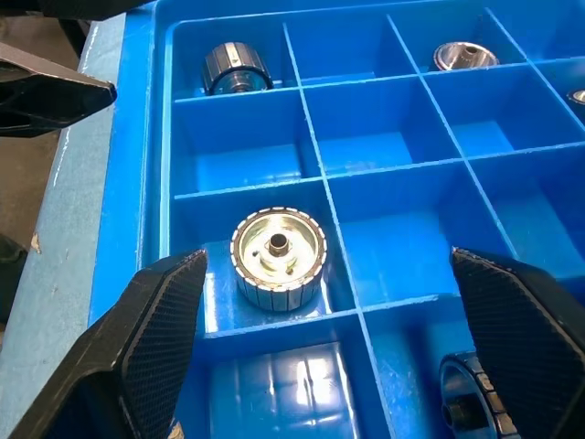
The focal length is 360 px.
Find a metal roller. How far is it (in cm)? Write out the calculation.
Location: (279, 244)
Endpoints: (278, 207), (278, 310)
Size in the image = 310 - 207 = 103 px
Physical size ≈ 4.1 cm
Depth = focal length · physical size / size in the image = 360 · 4.1 / 103 = 14.3 cm
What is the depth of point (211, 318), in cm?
14.5
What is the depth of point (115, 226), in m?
0.110
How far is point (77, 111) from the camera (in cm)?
10.9
